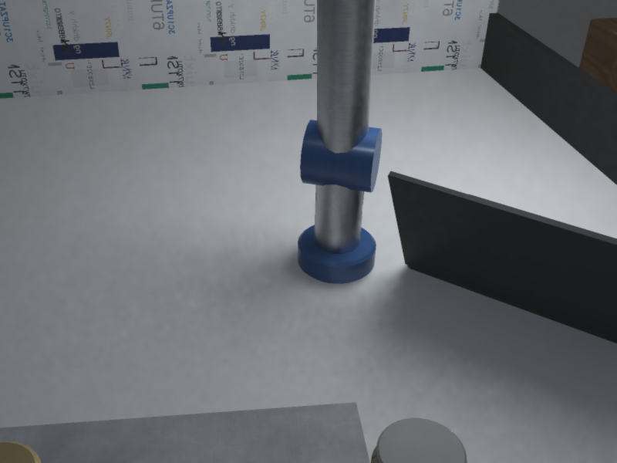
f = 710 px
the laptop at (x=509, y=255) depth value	80.8 centimetres.
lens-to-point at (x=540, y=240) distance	75.2 centimetres.
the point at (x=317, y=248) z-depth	93.7 centimetres.
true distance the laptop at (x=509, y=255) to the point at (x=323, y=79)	28.9 centimetres.
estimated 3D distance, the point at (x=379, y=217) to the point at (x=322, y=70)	33.7 centimetres.
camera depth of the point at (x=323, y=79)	79.2 centimetres.
